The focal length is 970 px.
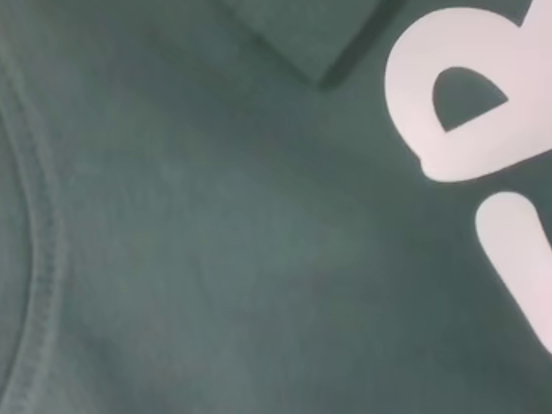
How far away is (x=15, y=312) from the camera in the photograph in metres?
0.178

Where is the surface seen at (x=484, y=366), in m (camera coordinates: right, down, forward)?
(0.040, 0.031, 0.185)

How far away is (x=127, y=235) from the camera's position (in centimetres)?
18.0

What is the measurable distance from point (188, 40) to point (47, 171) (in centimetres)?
3.5

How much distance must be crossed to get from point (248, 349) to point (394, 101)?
5.5 centimetres

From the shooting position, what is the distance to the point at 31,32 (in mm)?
177

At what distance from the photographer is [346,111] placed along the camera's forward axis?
0.185 meters

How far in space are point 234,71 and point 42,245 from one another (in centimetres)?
4.7

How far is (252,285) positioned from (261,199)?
1.6 cm

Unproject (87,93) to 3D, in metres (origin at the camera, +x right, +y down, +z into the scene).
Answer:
(-0.034, -0.021, 0.178)

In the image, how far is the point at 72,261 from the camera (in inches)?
7.03

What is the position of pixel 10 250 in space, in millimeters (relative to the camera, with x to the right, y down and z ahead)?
(-47, 8, 177)

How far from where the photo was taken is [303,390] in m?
0.183

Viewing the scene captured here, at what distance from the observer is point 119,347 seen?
18.0 cm

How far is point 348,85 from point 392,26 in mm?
14

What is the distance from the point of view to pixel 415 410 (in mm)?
184

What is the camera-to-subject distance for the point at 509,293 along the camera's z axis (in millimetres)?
186

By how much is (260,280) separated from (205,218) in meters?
0.015
